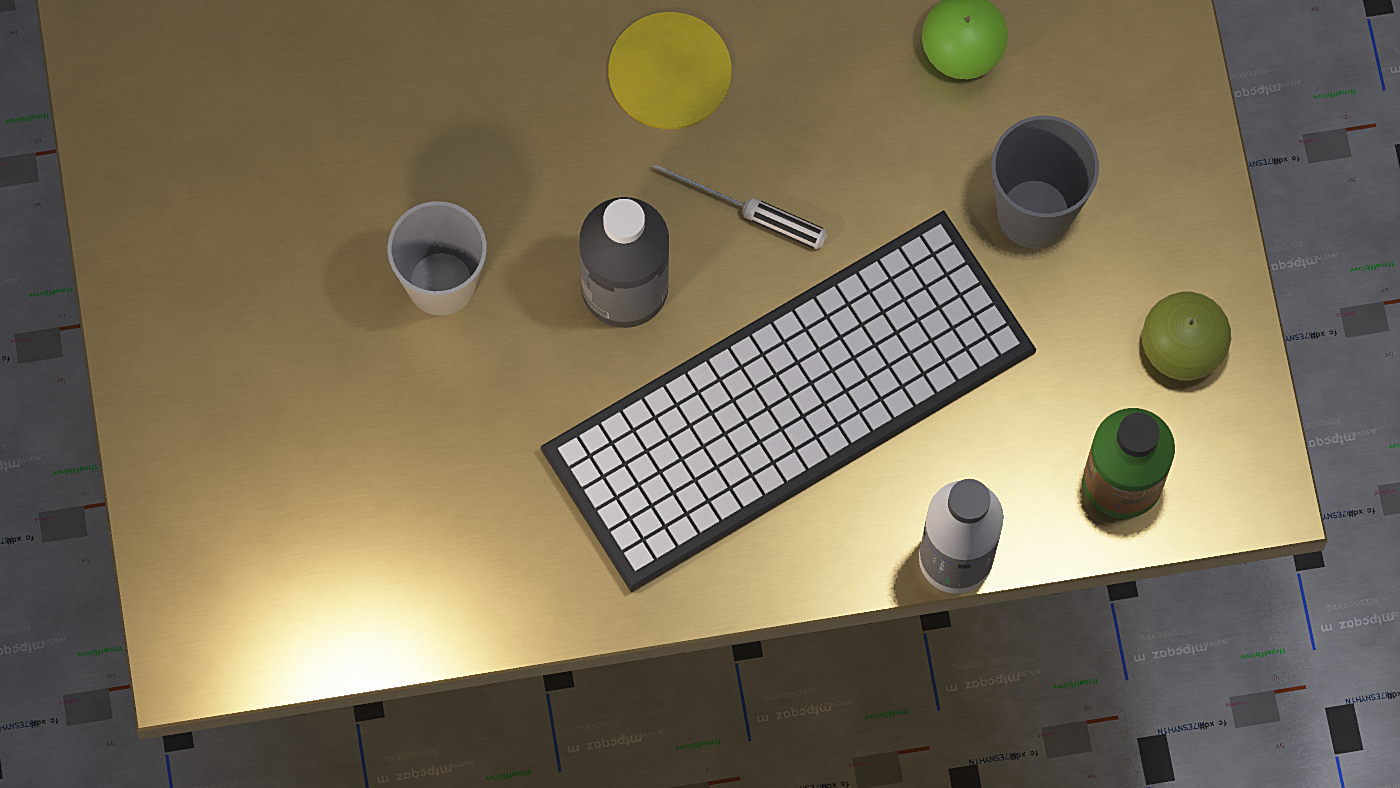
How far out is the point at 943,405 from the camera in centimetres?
379.4

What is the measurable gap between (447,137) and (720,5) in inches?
9.28

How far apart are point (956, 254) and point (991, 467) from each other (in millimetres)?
166

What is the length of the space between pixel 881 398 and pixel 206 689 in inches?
21.58

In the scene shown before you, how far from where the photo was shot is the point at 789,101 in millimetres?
3872

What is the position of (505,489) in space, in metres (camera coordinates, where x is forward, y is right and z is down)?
(3.779, -0.146, 0.071)

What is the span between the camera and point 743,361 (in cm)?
379.3

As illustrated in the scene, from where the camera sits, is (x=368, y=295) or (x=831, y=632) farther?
(x=831, y=632)

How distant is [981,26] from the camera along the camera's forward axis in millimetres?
3829

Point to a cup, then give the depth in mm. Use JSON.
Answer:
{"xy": [1042, 178], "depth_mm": 3846}

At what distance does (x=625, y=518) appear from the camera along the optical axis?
3.76m

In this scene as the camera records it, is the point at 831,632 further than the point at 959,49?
Yes

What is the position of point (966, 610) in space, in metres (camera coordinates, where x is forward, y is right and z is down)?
(4.474, 0.236, 0.192)

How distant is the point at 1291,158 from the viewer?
4602 mm

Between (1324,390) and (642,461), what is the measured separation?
38.53 inches

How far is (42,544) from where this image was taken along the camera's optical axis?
4.48m

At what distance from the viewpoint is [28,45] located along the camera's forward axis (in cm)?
462.0

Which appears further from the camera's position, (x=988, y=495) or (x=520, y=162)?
(x=520, y=162)
